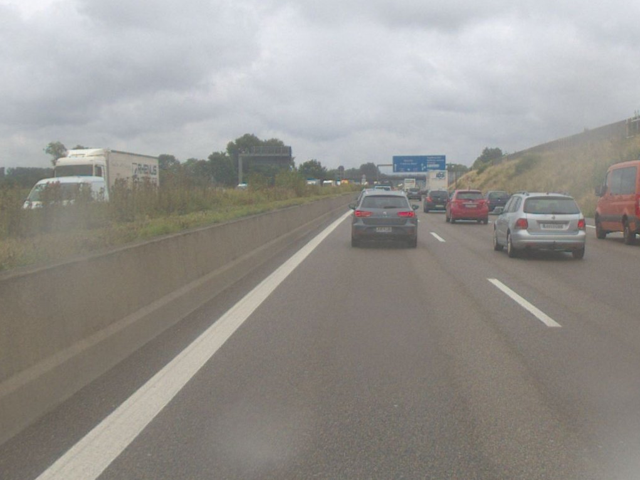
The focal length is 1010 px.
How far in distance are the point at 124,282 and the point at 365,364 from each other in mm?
2351

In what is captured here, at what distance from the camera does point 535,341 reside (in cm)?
1035

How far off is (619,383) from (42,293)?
4418 mm

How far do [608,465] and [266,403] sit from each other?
2599mm

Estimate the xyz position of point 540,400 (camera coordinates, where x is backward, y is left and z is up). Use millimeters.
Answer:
(-7460, -1630, -1133)

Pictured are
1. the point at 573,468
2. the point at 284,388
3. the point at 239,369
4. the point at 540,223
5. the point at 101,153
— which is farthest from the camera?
the point at 101,153

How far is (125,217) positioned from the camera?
17.2 metres

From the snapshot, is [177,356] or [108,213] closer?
[177,356]

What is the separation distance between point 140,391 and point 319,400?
55.4 inches

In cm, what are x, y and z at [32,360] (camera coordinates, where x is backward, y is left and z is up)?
(-687, 188, -75)

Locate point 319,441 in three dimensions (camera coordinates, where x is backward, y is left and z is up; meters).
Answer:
(-6.30, 0.00, -1.18)

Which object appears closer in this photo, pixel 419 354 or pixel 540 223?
pixel 419 354

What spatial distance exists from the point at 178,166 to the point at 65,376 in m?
16.1

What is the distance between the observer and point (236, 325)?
37.3ft

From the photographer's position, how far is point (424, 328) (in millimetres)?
11110

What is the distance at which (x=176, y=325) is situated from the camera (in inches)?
440

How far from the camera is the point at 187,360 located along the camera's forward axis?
358 inches

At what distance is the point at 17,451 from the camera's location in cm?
605

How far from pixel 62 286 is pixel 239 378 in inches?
61.7

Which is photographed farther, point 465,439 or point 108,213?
point 108,213

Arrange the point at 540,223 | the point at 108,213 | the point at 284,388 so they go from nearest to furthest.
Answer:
1. the point at 284,388
2. the point at 108,213
3. the point at 540,223

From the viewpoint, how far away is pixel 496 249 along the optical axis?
25331 mm

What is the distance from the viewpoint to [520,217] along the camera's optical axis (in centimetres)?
2235
